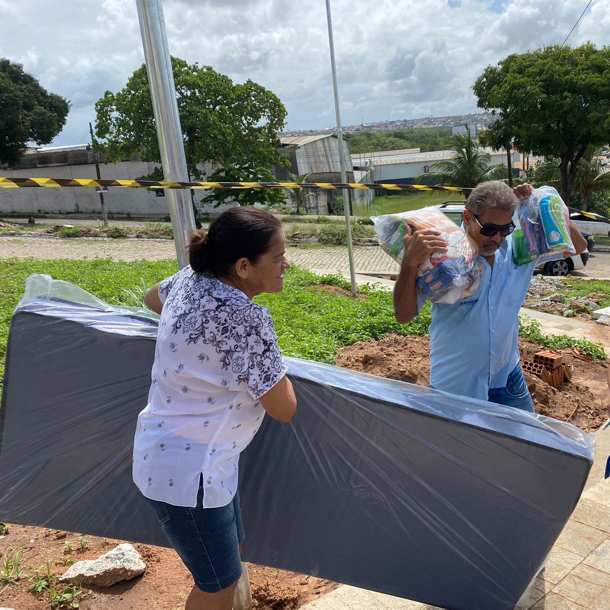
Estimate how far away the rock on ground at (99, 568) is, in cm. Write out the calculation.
Edges: (60, 581), (136, 550)
Real size ≈ 34.9 cm
Size in the image = √((136 - 60)² + (581 - 550)²) = 82 px
Focal length ≈ 590 px
Depth = focal length · real size / size in the image = 590 · 34.9 / 82 = 251.1 cm
